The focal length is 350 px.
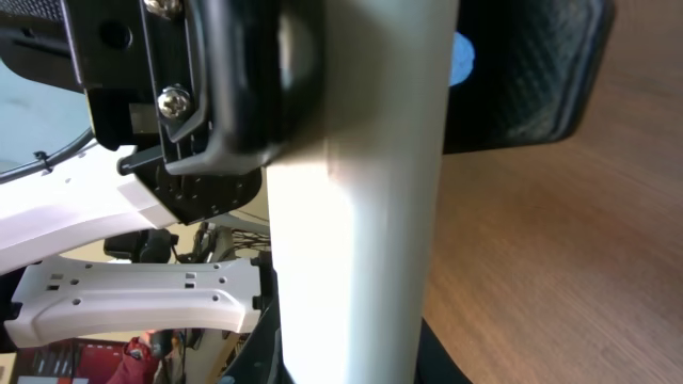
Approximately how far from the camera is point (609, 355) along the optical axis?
24.6 centimetres

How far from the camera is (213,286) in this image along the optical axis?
33.2 cm

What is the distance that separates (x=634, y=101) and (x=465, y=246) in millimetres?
188

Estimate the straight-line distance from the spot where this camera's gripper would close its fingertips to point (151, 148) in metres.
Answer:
0.170

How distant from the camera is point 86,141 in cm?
23.7

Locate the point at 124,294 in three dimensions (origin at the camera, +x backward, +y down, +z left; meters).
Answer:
(-0.301, 0.087, 0.186)

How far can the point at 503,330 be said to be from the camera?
1.028 ft

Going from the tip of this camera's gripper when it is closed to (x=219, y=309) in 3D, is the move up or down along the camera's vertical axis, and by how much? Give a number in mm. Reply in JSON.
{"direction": "down", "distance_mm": 77}

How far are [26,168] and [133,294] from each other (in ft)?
0.428

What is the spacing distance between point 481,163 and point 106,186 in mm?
341

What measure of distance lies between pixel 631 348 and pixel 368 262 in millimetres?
286

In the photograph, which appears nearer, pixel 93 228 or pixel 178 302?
pixel 93 228

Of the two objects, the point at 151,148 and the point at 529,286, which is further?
the point at 529,286

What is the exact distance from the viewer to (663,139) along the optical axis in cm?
25.4

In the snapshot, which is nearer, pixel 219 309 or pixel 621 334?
pixel 621 334

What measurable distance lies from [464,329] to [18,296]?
0.388 metres

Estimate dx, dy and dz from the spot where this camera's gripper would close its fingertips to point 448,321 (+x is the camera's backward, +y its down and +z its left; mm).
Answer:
(-262, 101, -113)

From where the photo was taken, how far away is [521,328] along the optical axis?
301 mm

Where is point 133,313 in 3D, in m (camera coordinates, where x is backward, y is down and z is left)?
(-0.303, 0.103, 0.179)

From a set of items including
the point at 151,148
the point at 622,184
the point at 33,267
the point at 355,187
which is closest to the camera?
the point at 355,187

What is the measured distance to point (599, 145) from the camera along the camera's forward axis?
288 mm

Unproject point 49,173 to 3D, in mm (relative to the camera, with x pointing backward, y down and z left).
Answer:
(-227, -14, 190)

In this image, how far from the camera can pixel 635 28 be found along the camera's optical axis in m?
0.288

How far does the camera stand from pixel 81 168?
22.1 centimetres

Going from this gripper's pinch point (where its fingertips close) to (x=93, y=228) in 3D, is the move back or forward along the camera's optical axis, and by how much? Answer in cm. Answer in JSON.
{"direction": "forward", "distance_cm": 13.1}

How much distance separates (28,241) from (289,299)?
0.837 feet

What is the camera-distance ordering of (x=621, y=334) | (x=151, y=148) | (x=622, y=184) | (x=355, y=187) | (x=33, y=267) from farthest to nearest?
(x=33, y=267)
(x=622, y=184)
(x=621, y=334)
(x=151, y=148)
(x=355, y=187)
